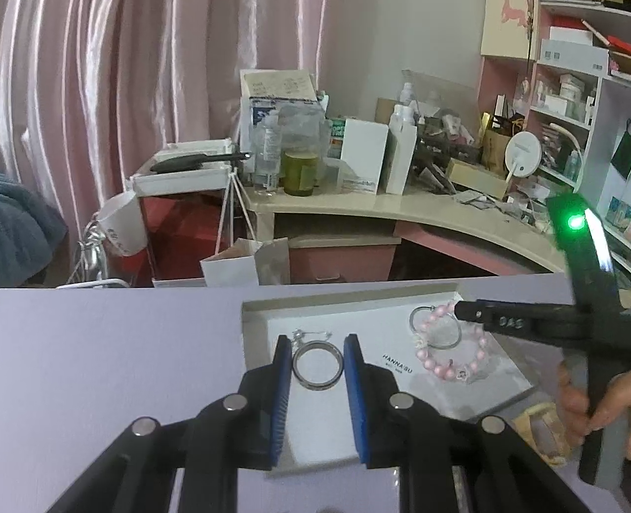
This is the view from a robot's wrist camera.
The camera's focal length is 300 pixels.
the point at (75, 155) depth value (centimeters) ... 70
the point at (285, 80) → the point at (390, 146) length (centimeters) ... 33
camera range to the point at (402, 110) (centimeters) ... 89
camera-to-point at (514, 289) distance (centimeters) ... 44
the point at (198, 186) z-depth (centimeters) ... 56
the point at (73, 167) depth (from camera) (centimeters) ... 72
